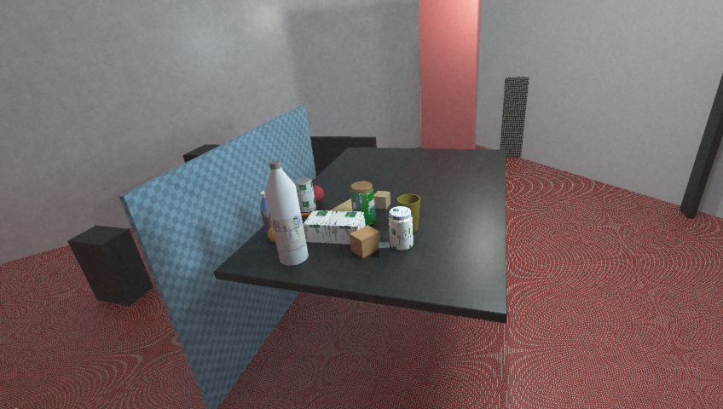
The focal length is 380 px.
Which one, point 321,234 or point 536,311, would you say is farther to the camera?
point 536,311

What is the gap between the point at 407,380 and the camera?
158.7 centimetres

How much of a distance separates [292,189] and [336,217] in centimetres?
23.2

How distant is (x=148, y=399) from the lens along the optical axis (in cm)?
162.0

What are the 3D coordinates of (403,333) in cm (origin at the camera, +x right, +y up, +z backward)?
(20.4, -62.4, -182.2)

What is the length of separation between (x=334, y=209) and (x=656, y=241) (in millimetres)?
2112

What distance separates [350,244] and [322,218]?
0.472ft

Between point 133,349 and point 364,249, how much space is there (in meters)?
1.507

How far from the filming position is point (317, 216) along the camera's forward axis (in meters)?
1.251

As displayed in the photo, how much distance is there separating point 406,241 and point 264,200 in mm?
490

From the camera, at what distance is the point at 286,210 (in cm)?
104.7

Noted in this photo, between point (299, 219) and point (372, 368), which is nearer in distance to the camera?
point (299, 219)

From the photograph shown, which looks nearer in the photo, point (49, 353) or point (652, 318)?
point (652, 318)

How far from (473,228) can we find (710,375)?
1202mm

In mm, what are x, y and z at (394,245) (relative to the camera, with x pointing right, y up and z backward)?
(99, -125, -1140)

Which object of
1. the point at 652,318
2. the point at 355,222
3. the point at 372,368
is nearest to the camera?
the point at 355,222

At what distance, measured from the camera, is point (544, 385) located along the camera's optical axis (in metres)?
1.509

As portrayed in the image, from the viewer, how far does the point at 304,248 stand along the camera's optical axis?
3.718 feet

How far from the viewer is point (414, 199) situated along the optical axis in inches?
48.69

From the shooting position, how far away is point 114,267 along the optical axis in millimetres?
2092

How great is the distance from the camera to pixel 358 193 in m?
1.241

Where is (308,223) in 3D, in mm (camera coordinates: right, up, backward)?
(-171, -61, -1209)

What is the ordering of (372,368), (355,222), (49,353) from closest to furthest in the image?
(355,222) < (372,368) < (49,353)
